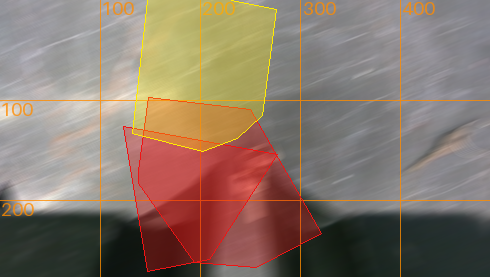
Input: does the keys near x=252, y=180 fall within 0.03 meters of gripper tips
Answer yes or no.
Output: Yes.
